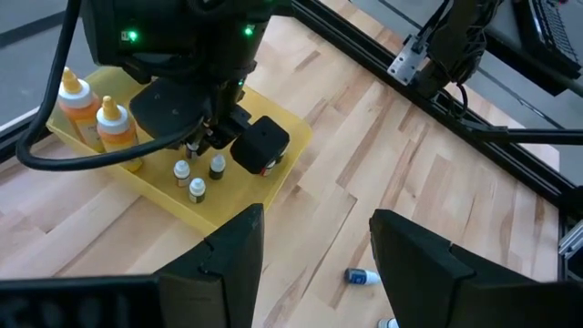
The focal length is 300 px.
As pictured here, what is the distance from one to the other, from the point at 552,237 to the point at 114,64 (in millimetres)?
722

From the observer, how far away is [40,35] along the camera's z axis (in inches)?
53.50

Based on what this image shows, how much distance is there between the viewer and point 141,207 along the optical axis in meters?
0.347

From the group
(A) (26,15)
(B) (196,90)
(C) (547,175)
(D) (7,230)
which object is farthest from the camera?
(A) (26,15)

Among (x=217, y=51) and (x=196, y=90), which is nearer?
(x=217, y=51)

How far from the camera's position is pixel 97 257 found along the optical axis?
31.0 centimetres

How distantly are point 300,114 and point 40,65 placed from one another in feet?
4.683

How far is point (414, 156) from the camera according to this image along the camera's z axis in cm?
53.1

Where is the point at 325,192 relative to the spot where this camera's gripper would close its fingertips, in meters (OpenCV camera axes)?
(0.036, 0.019, 0.326)

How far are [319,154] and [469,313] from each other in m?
0.411

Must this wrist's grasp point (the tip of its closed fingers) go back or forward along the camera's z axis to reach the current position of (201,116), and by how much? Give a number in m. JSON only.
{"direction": "forward", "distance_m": 0.143}

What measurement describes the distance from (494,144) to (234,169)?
20.61 inches

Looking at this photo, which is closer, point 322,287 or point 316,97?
point 322,287

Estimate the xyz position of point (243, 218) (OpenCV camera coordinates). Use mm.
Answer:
(-15, 16, 90)

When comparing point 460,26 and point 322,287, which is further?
point 460,26

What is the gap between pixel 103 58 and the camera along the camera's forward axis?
0.190 meters

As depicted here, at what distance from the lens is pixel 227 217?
1.223ft

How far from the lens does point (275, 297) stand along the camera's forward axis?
346mm

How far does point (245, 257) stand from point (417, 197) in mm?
466

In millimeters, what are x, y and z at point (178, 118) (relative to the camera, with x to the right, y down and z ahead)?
(-96, -40, 245)

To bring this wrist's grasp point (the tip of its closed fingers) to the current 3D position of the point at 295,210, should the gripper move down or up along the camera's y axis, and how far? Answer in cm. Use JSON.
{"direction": "down", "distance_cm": 4.2}

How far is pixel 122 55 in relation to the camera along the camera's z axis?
195 mm

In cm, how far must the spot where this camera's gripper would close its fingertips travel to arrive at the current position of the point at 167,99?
19.8

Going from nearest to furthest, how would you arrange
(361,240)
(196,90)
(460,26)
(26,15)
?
(196,90), (361,240), (460,26), (26,15)

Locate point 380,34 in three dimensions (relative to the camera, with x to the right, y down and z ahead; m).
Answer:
(0.198, -0.305, 0.675)

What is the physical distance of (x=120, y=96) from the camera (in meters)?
0.403

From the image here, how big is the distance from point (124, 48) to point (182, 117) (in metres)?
0.068
